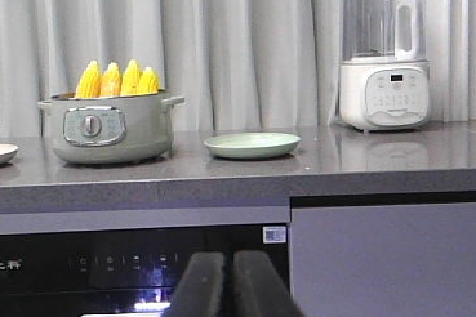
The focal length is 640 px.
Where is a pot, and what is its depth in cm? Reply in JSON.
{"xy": [97, 130], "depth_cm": 119.7}
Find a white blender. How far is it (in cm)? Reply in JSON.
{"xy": [383, 66], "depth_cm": 150.7}
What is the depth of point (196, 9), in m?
1.68
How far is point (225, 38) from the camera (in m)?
1.72
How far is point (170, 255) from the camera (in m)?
1.07
